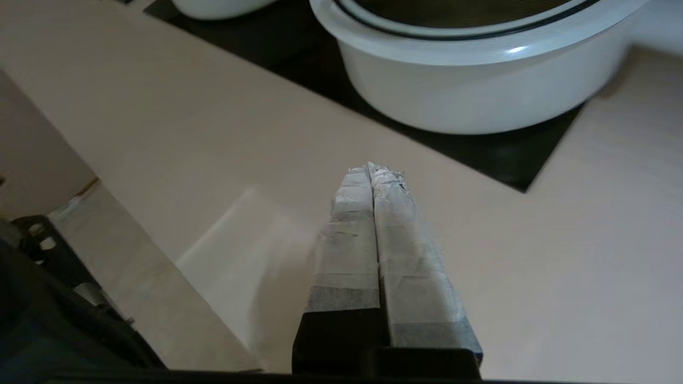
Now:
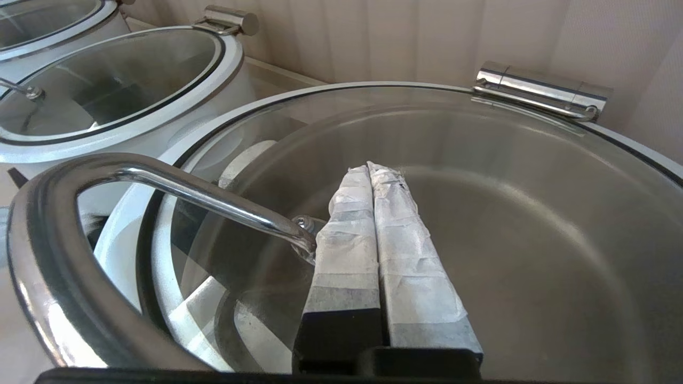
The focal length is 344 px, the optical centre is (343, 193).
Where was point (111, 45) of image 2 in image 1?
out of view
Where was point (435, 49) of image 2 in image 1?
out of view
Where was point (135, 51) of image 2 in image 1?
out of view
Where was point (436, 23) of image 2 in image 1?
out of view
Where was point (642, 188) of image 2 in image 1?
out of view
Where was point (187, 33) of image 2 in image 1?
out of view
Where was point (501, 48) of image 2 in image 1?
out of view
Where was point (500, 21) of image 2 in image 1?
out of view
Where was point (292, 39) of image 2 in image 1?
out of view
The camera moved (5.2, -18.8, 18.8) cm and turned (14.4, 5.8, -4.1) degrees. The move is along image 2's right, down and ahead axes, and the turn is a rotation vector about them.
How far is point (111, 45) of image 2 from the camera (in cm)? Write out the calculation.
Match in image 1: out of view, so can't triangulate
Estimated depth ~ 56.0 cm
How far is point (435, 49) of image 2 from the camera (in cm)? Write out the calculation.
Match in image 1: out of view, so can't triangulate
Estimated depth ~ 42.4 cm
